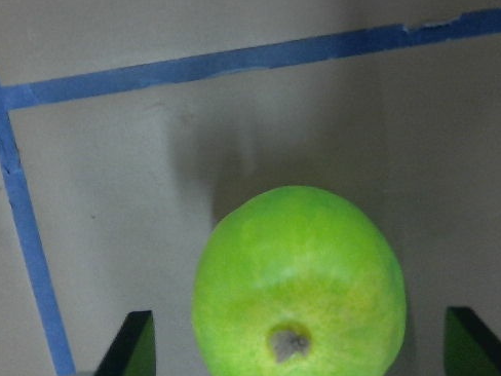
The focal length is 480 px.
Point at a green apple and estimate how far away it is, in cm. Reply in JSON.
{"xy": [299, 295], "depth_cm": 15.3}
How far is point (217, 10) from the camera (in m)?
0.191
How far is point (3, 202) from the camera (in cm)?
21.4
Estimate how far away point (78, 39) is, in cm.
19.6
